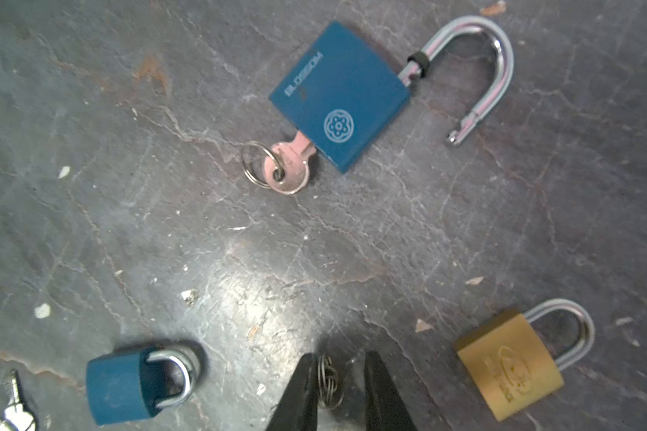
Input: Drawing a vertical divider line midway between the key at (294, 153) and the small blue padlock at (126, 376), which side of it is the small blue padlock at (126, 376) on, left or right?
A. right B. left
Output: B
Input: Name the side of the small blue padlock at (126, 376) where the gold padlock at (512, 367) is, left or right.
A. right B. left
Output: A
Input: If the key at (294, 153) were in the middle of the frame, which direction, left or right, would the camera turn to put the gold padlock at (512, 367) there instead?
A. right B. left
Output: A
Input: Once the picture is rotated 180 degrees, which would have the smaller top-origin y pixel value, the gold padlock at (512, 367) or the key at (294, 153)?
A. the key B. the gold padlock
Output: B
